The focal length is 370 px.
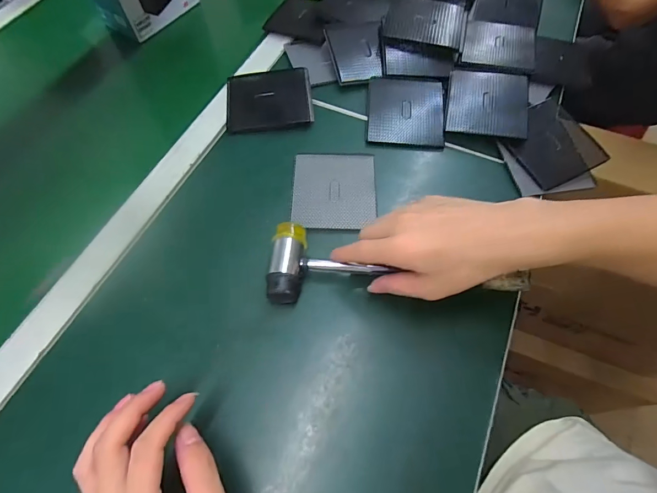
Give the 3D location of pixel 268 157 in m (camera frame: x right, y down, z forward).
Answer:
(-0.076, -0.112, 0.466)

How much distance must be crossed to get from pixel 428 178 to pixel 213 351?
316 millimetres

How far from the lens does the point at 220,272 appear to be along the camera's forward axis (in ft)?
1.312

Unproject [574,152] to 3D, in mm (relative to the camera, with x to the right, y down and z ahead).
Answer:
(301, -115, 454)

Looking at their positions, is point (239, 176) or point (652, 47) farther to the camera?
point (652, 47)

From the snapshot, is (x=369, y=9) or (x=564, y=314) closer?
(x=369, y=9)

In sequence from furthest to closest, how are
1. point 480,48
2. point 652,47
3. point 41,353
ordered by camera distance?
point 652,47
point 480,48
point 41,353

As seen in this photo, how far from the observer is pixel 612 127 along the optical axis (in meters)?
0.952

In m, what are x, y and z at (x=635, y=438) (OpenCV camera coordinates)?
(0.824, 0.515, 0.996)

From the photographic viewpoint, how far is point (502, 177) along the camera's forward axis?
448mm

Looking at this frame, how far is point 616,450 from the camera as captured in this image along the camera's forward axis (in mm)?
442

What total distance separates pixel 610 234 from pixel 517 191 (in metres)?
0.131

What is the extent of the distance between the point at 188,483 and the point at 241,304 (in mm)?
165

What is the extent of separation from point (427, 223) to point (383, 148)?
205 millimetres

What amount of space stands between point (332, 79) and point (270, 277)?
308mm

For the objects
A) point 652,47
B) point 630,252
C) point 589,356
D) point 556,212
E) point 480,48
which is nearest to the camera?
point 556,212

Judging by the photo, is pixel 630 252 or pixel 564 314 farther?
pixel 564 314

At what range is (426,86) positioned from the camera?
49.9 centimetres

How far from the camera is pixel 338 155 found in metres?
0.467

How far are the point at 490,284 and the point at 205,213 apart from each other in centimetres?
32.0

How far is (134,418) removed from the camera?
10.25 inches

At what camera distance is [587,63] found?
2.881ft

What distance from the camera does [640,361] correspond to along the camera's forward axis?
811 millimetres
